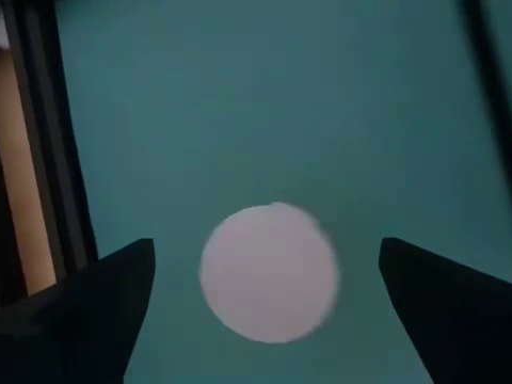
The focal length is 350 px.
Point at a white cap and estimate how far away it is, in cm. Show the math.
Pixel: (269, 271)
Edges: (200, 273), (338, 273)
Span in the image = 338 − 200 = 138 px
True span ≈ 4.3 cm
Distance from the camera = focal length × true span ÷ span in the image = 350 × 4.3 ÷ 138 = 10.9 cm
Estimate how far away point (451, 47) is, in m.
0.161
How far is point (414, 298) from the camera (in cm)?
8.9
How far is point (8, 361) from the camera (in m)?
0.049
